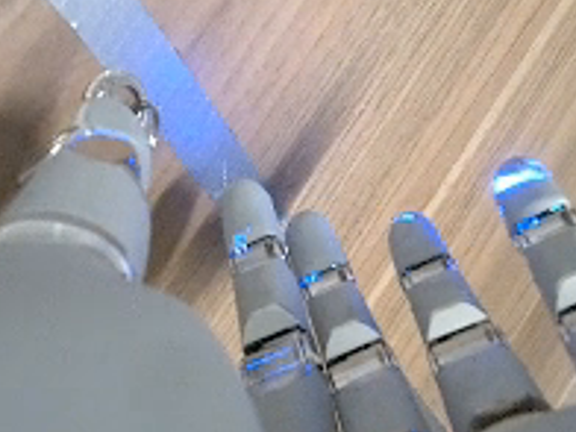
Roughly how much farther back than the spot at pixel (433, 54) is the spot at pixel (509, 116), in inches?
Answer: Roughly 2.4 inches farther from the camera.
Roughly how much farther back than the spot at pixel (386, 92) is the spot at pixel (477, 133), in inches?
Answer: Roughly 2.3 inches farther from the camera.
Roughly how much farther back than the spot at pixel (98, 54) is the spot at pixel (377, 233), in inches?
Answer: Roughly 4.5 inches farther from the camera.
How far does the spot at pixel (371, 257) lie from the point of view of this shot, in inches?
Answer: Roughly 11.5 inches.
